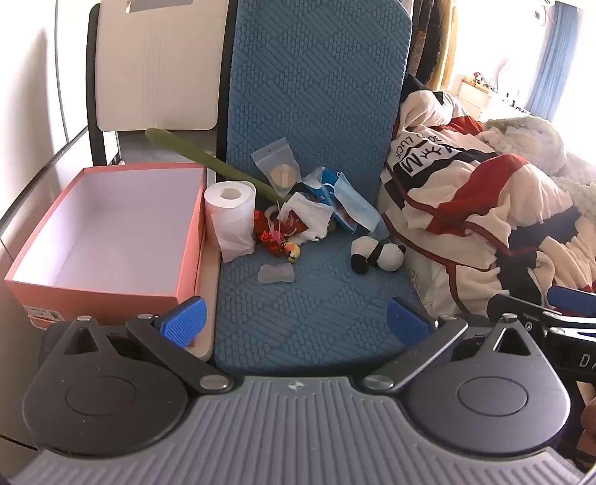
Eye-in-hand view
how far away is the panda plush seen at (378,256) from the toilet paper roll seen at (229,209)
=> Roughly 285 millimetres in a straight line.
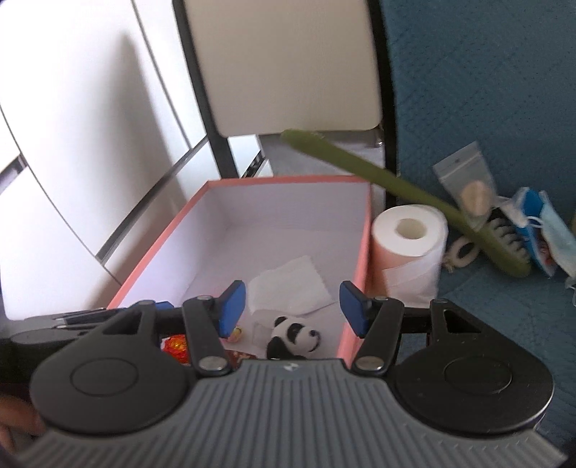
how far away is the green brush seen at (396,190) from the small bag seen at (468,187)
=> Roughly 109 millimetres in a straight line.
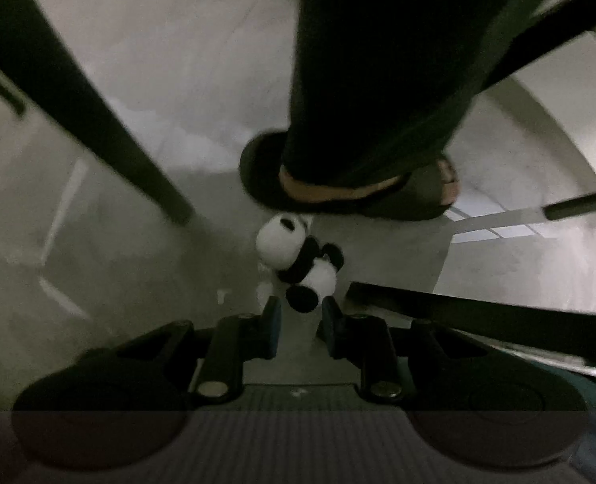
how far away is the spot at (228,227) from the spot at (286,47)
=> Roughly 280 millimetres in a straight line.
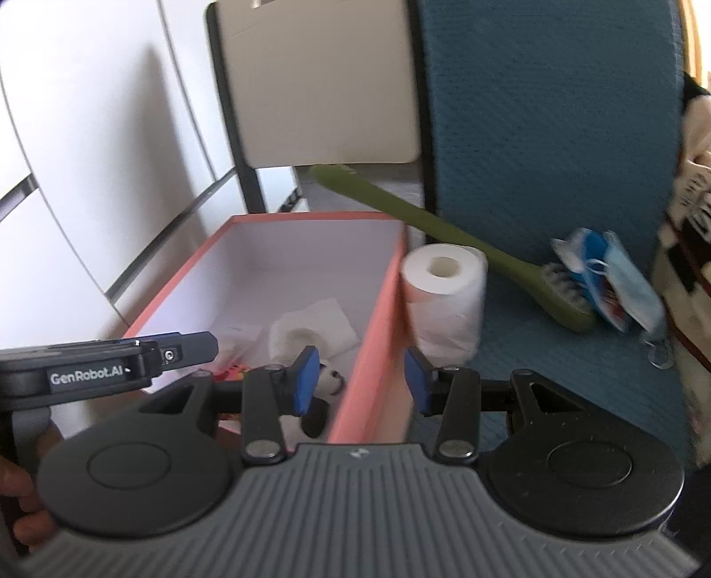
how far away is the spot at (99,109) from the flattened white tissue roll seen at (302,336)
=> Roughly 481 millimetres in a straight line.
